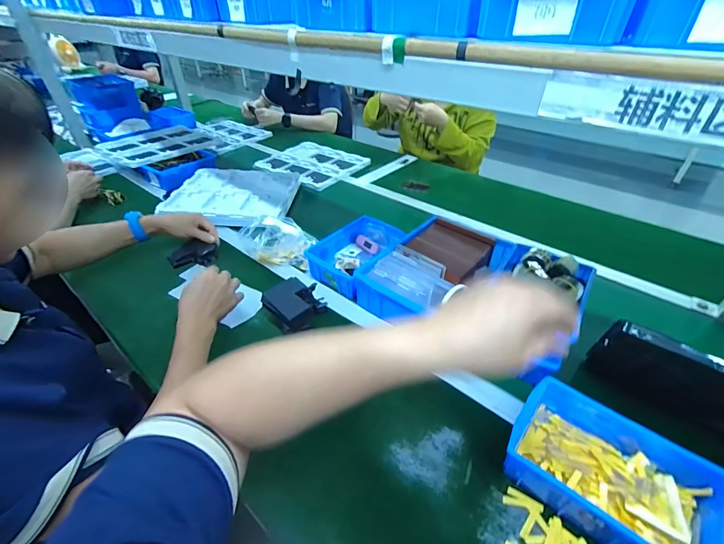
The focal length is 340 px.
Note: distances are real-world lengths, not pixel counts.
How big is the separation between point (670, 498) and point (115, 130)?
1841mm

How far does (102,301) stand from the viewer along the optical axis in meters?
0.707

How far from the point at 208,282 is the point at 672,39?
0.582m

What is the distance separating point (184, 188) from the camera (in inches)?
40.00

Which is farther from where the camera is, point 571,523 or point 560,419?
point 560,419

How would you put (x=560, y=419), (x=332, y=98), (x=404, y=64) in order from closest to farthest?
(x=404, y=64), (x=560, y=419), (x=332, y=98)

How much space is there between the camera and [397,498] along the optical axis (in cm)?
41.6

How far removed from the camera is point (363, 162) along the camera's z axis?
1.266 metres

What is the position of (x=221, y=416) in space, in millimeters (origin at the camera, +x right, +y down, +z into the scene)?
(-111, 114, 273)

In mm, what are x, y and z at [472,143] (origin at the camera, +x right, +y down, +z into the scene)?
(408, -477, 1276)

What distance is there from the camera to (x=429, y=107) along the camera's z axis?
120.0 centimetres

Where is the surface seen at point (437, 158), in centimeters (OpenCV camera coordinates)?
(32.2, -47.9, 145.9)

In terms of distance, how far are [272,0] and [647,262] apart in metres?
1.159

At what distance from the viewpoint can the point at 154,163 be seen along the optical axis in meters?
1.105

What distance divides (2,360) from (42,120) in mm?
279

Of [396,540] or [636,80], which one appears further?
[396,540]

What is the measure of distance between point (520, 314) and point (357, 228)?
59.7 centimetres

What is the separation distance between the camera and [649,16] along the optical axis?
0.277 m

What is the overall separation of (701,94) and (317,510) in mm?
522

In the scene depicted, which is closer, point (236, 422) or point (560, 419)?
point (236, 422)

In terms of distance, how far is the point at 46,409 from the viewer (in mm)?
348

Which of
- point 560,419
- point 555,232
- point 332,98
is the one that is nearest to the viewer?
point 560,419

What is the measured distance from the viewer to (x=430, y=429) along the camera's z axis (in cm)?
47.7
